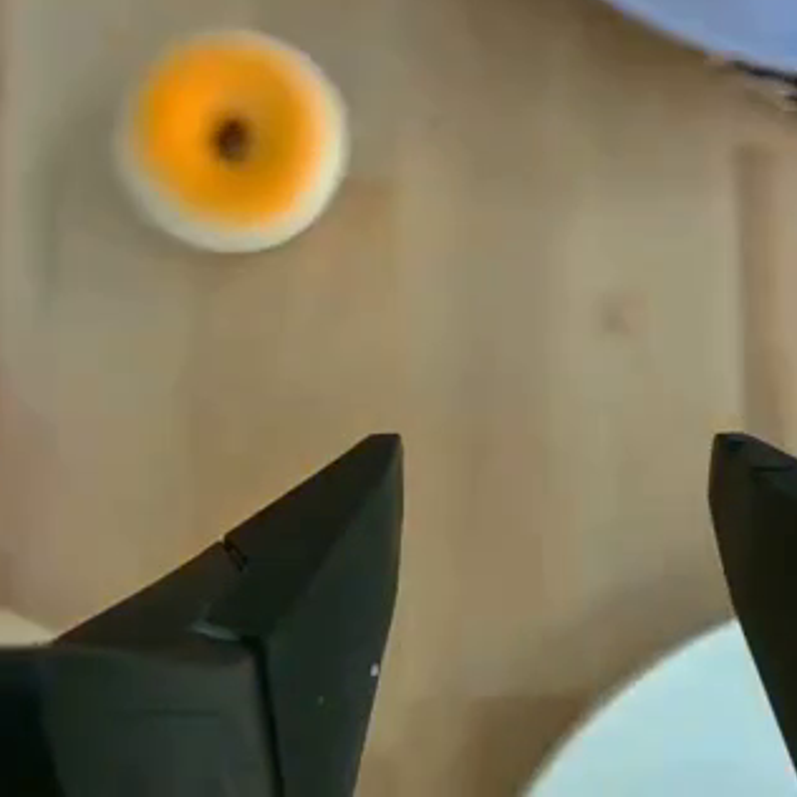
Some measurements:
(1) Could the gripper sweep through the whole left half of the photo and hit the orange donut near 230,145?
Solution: Yes.
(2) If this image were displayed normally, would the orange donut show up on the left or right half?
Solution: Left.
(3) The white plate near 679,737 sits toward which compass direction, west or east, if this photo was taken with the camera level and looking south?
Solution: West.
